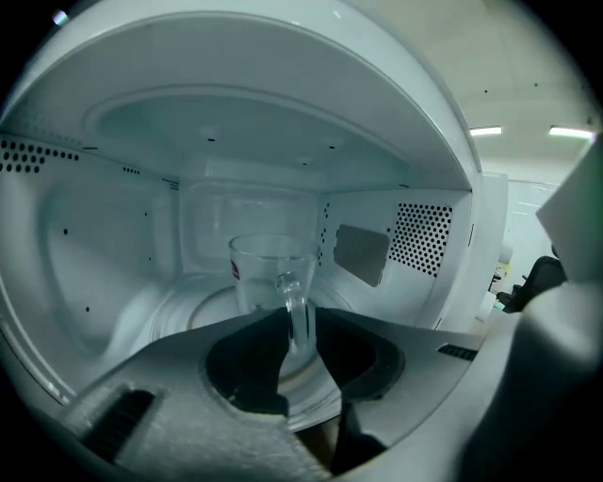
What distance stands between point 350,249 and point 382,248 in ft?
0.20

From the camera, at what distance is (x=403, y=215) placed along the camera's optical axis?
0.462 ft

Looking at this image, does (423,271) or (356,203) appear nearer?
(423,271)

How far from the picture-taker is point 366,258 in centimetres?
19.0

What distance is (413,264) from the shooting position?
0.417ft

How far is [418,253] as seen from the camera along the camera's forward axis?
0.400ft

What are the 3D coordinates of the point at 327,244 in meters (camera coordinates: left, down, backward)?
(-0.053, 0.010, -0.287)

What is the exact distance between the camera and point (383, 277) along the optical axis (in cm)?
16.1

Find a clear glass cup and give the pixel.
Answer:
(268,274)

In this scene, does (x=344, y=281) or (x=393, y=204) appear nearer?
(x=393, y=204)

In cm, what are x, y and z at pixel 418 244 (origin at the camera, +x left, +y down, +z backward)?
(-12.1, 0.5, -12.2)

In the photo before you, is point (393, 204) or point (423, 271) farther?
point (393, 204)

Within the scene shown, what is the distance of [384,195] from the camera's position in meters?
0.16

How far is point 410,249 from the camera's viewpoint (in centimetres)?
13.4

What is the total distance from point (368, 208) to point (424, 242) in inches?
3.54

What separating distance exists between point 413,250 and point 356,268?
0.09 metres

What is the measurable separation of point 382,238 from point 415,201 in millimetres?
61

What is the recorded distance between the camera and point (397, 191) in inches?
5.69
